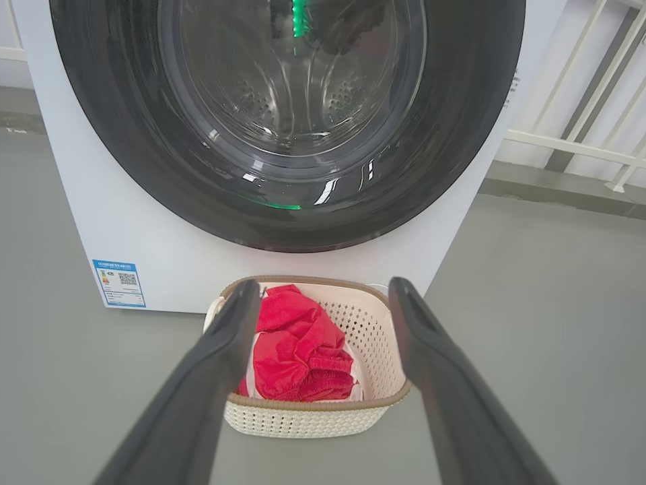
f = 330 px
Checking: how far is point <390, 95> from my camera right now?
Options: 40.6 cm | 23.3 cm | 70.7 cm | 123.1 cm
40.6 cm
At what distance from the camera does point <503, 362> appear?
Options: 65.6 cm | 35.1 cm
65.6 cm
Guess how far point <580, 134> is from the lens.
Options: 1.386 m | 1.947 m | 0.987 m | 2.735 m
1.386 m
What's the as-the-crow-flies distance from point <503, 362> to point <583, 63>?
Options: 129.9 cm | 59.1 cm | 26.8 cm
129.9 cm
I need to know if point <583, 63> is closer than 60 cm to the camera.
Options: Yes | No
No
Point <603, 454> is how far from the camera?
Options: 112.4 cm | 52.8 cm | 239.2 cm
52.8 cm
